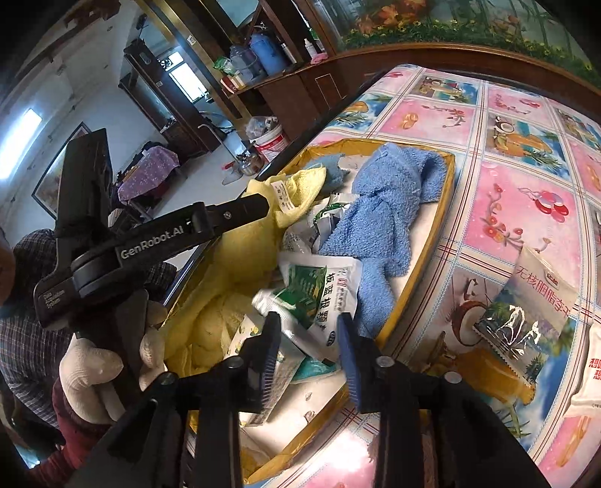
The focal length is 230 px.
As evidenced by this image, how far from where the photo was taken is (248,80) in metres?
1.302

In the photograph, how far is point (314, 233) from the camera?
0.637ft

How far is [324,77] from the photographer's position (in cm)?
108.7

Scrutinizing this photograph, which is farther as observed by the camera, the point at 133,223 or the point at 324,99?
the point at 133,223

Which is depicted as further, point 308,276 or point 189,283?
point 189,283

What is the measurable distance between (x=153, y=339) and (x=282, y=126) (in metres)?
1.853

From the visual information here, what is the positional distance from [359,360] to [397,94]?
446mm

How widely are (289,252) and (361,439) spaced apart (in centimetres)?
15.8

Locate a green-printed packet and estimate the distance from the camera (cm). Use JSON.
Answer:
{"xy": [319, 297], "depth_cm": 16.0}

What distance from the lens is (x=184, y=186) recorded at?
9.609 ft

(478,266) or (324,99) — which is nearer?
(478,266)

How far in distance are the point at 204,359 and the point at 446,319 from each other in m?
0.196

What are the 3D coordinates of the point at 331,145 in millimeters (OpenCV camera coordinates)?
(29, -131, 244)

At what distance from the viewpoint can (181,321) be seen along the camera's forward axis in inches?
6.75

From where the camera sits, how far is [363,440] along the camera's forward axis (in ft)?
0.388

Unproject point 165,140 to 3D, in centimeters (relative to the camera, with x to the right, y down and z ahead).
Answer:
(-297.1, -249.1, 373.8)

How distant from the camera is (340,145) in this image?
238 mm

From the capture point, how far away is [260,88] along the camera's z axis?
1.312 m
